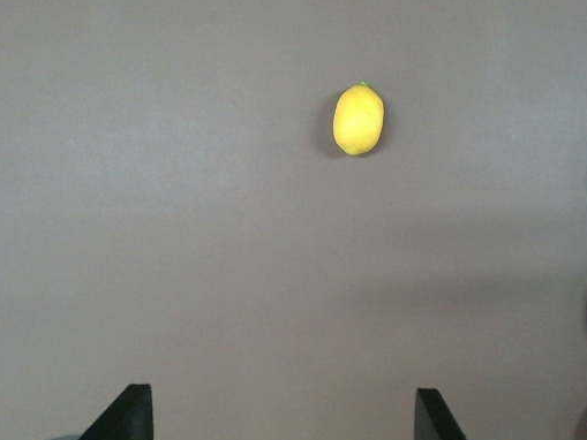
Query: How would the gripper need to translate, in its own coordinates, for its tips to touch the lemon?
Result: Right: 6.6 cm, up: 18.5 cm, forward: 39.7 cm.
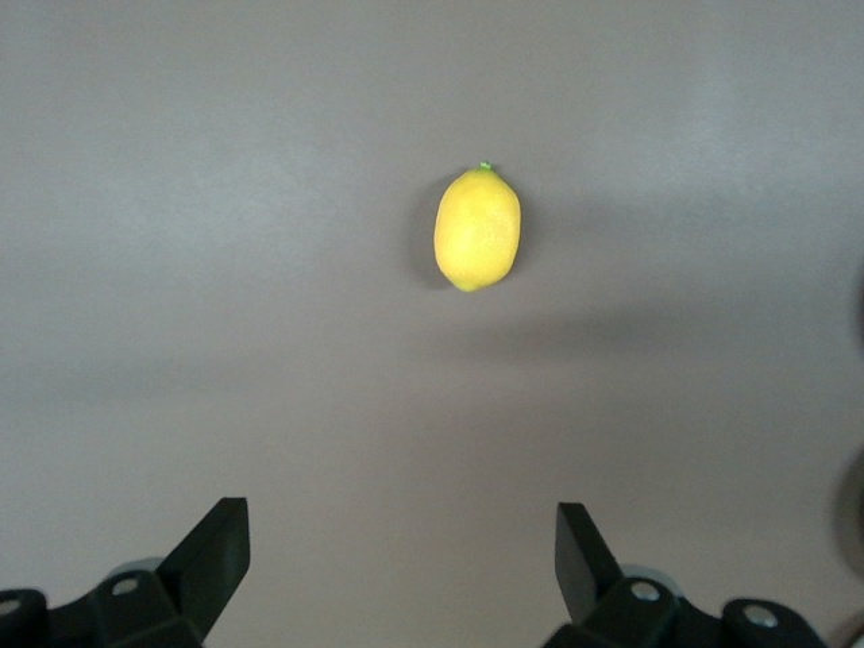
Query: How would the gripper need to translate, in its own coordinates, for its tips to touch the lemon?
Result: Right: 3.9 cm, up: 12.1 cm, forward: 21.3 cm.
